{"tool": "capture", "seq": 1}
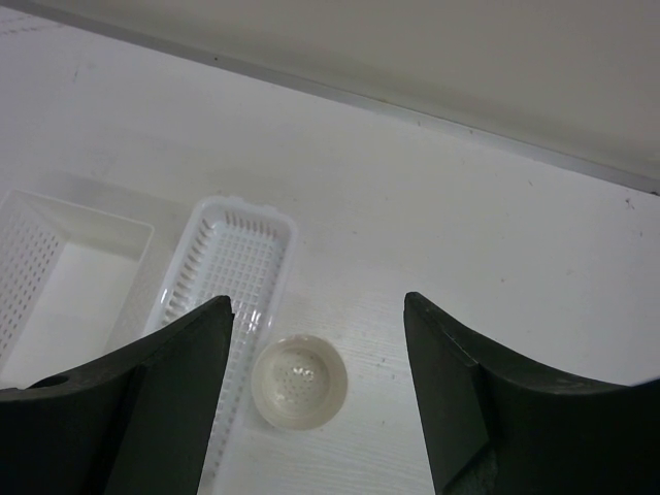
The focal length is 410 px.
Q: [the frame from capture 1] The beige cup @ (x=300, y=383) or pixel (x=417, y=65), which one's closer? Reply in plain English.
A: Should be the beige cup @ (x=300, y=383).
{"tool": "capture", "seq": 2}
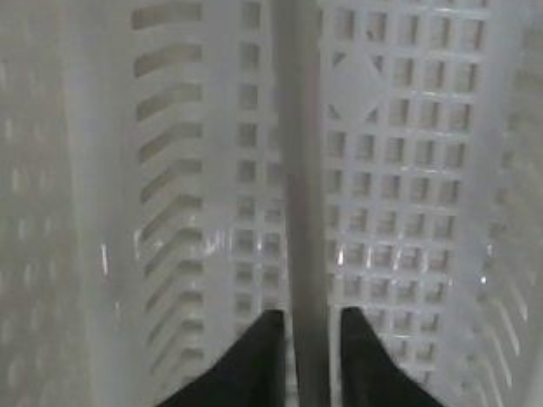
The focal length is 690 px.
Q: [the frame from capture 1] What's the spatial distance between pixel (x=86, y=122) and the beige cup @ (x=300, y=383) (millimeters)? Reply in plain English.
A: They're about 371 mm apart.
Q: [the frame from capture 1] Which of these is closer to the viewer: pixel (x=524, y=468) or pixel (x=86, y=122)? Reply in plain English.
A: pixel (x=524, y=468)
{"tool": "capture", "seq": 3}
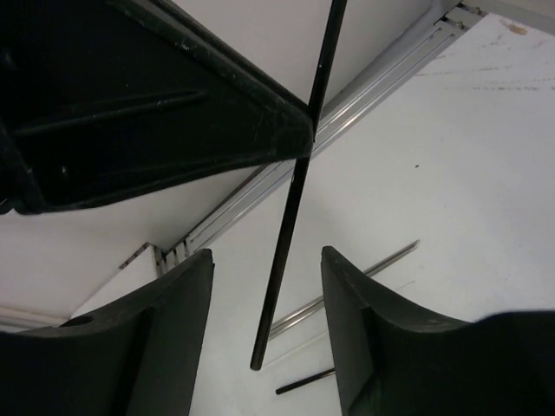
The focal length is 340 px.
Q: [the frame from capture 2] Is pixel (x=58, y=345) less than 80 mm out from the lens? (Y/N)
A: N.
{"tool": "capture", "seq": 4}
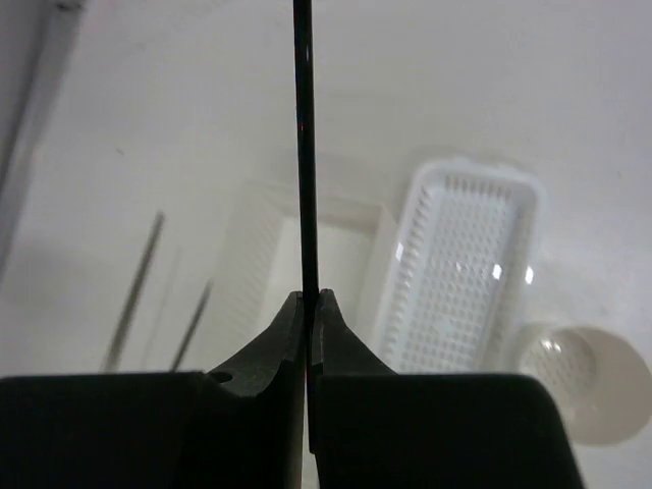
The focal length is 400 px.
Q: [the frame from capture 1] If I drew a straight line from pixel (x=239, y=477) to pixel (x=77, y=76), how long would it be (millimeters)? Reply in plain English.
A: Around 471 mm, point to point.
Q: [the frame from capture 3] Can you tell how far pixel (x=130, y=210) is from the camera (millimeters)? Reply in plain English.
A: I'd say 661 mm.
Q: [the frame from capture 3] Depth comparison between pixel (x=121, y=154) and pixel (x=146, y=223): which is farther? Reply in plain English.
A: It's pixel (x=146, y=223).
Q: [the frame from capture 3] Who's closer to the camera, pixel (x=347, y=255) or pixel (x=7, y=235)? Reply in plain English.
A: That would be pixel (x=347, y=255).
